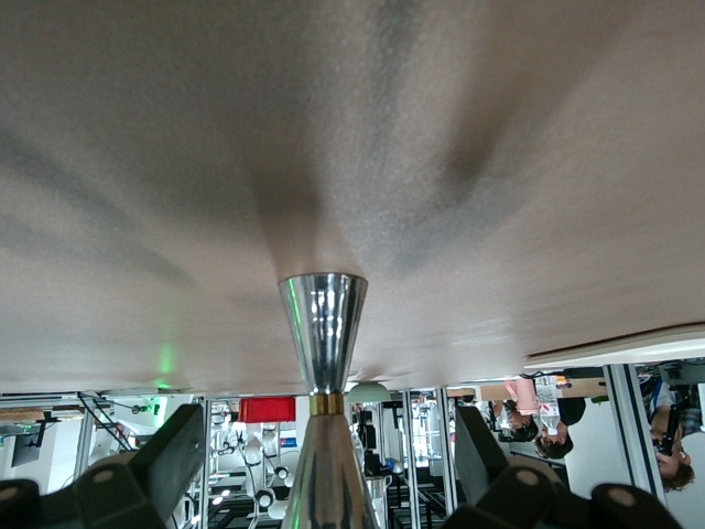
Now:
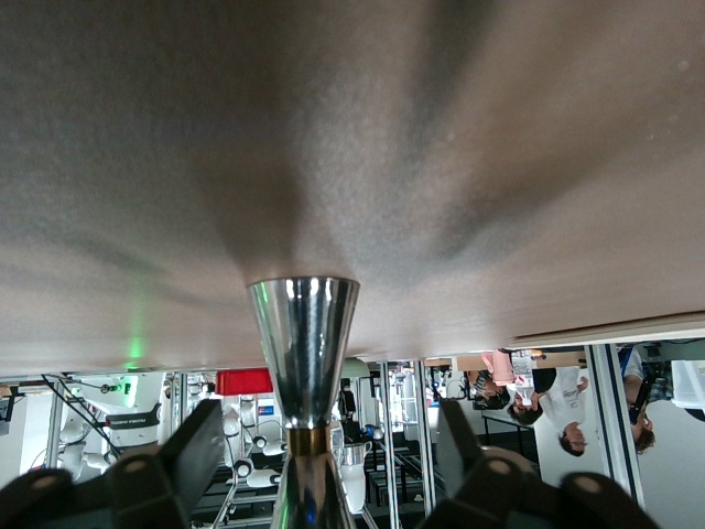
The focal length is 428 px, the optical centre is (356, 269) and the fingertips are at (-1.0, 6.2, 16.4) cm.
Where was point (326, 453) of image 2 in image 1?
[342, 415]
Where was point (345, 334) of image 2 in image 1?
[356, 320]
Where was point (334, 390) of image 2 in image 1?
[347, 369]
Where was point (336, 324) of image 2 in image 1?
[349, 311]
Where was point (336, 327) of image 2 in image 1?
[349, 314]
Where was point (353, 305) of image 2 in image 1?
[363, 297]
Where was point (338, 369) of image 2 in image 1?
[351, 348]
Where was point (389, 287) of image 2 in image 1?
[394, 285]
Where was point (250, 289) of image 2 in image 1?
[281, 284]
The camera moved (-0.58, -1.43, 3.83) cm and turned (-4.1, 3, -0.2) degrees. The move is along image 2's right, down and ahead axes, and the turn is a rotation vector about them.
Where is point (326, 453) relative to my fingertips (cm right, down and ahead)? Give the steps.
Match in image 1: (342, 415)
Lens distortion: small
With the camera's turn undone = (342, 415) rotated by (4.1, -3, 0.2) degrees = (320, 382)
Parallax in y = 382 - 453 = -71 px
Pixels from centre = 382 - 269 = 113 px
Depth = (focal length * move down - pixels from centre * move ahead) / parallax = (428 * (-1.43) - 113 * 3.83) / (-71) = (-612.04 - 432.79) / (-71) = -1044.83 / (-71) = 14.7 cm
Right of the camera = (x - centre x) * depth / focal length = (326 - 356) * 14.7 / 428 = -1.0 cm
Down from the camera = (y - centre y) * depth / focal length = (453 - 269) * 14.7 / 428 = 6.3 cm
Offset = (right, down, depth) - fingertips = (-1.0, 6.3, 14.7) - (-1.0, 6.2, 16.4) = (0.0, 0.1, -1.7) cm
Between the fingers? yes
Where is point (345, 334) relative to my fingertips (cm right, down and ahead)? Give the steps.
Match in image 1: (356, 320)
Lens distortion: small
With the camera's turn undone = (356, 320) rotated by (4.1, -3, 0.2) degrees = (334, 289)
Parallax in y = 289 - 334 = -45 px
Pixels from centre = 289 - 269 = 20 px
Depth = (focal length * move down - pixels from centre * move ahead) / parallax = (428 * (-1.43) - 20 * 3.83) / (-45) = (-612.04 - 76.6) / (-45) = -688.64 / (-45) = 15.3 cm
Right of the camera = (x - centre x) * depth / focal length = (345 - 356) * 15.3 / 428 = -0.4 cm
Down from the camera = (y - centre y) * depth / focal length = (334 - 269) * 15.3 / 428 = 2.3 cm
Offset = (right, down, depth) - fingertips = (-0.4, 2.3, 15.3) - (-1.0, 6.2, 16.4) = (0.6, -3.9, -1.1) cm
Between the fingers? no
